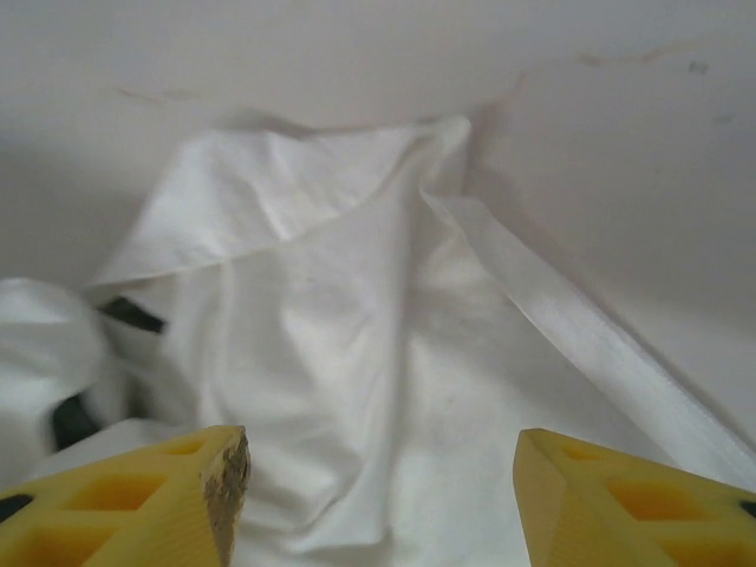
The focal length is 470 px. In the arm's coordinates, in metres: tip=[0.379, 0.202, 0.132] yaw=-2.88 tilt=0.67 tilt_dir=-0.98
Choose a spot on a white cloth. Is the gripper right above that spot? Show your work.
White cloth: pixel (358, 318)
Where the gripper would land: (433, 409)
Error right in the image: about -0.033 m
Error up in the image: about 0.035 m
Image right, in the arm's axes = (cos(yaw), sin(yaw)) = (cos(-2.88), sin(-2.88)) = (-0.966, -0.259)
Image up, in the arm's axes = (-sin(yaw), cos(yaw)) = (0.259, -0.966)
Move = error right * image right + error up * image up = -0.033 * (-0.966, -0.259) + 0.035 * (0.259, -0.966) = (0.041, -0.025) m
New position = tip + move = (0.379, 0.202) + (0.041, -0.025) = (0.420, 0.177) m
Length of the move = sqrt(0.041^2 + (-0.025)^2) = 0.048 m
Lined up (within 0.02 m)? 0.048 >= 0.02, so no
